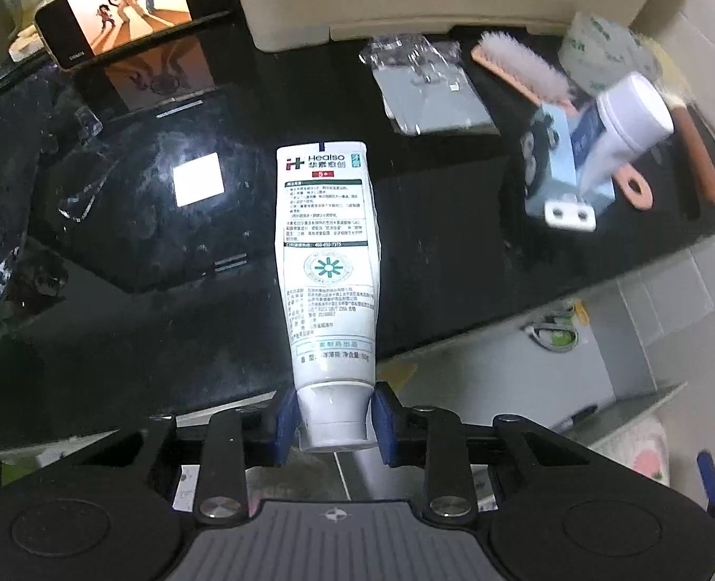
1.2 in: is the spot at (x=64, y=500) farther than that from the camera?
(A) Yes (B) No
(A) Yes
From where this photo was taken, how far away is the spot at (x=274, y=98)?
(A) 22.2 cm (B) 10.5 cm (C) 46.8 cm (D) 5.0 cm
(A) 22.2 cm
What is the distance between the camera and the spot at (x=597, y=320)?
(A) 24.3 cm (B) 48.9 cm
(B) 48.9 cm
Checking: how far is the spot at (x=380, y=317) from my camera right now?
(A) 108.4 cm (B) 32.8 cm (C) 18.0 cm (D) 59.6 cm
(C) 18.0 cm
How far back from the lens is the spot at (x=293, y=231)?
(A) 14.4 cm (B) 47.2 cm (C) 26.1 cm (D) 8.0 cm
(A) 14.4 cm
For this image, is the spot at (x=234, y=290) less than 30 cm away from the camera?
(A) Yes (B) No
(A) Yes
